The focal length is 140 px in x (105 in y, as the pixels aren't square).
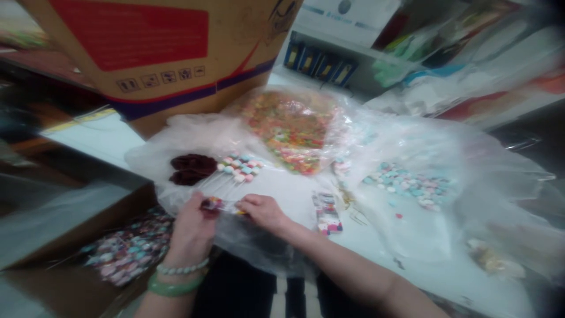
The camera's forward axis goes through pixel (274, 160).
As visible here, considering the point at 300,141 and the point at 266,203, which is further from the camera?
the point at 300,141

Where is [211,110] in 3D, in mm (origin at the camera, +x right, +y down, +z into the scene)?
(-229, -244, 514)

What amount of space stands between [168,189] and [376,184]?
2.222 ft

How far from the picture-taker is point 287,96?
61.3 cm

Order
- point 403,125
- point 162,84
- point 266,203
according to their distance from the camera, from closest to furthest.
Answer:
point 266,203, point 162,84, point 403,125

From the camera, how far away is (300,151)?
512 mm

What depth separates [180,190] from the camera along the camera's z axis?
0.350 m

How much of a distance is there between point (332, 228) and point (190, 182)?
414 mm

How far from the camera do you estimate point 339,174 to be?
0.515m

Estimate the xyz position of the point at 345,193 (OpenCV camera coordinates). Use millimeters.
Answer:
(241, 145, 473)

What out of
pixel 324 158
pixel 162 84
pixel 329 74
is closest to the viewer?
pixel 162 84

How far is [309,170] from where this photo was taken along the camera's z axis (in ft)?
1.577

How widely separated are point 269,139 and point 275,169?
0.164 m

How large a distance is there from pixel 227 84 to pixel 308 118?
0.356 metres

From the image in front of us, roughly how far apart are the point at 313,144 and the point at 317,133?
9.2cm

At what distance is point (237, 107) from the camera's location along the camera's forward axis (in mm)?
538

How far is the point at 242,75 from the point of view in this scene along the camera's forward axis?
0.508 metres

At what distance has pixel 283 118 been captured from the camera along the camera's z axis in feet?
2.050

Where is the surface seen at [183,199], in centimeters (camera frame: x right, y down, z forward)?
(-21.9, 12.1, 33.6)

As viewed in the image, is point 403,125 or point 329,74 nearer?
point 403,125

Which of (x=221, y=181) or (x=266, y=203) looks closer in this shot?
(x=266, y=203)

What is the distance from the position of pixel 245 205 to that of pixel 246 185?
0.126 m

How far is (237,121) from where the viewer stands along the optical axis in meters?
0.471
